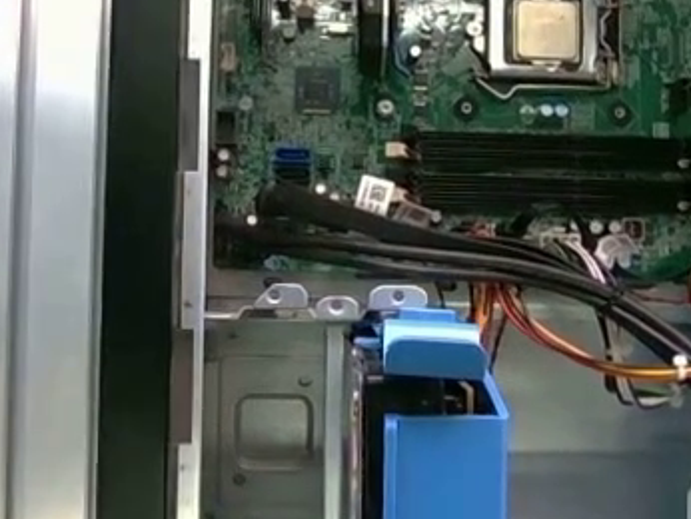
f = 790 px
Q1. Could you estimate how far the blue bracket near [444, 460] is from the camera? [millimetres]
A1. 118 mm from the camera.

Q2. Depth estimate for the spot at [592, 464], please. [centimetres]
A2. 38.6 cm or so.

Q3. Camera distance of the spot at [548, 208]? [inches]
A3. Estimated at 14.5 in.

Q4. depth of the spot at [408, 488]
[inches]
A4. Somewhere near 4.6 in.

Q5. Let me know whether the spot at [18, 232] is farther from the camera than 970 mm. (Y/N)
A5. N

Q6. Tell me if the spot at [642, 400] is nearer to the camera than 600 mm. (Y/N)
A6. Y

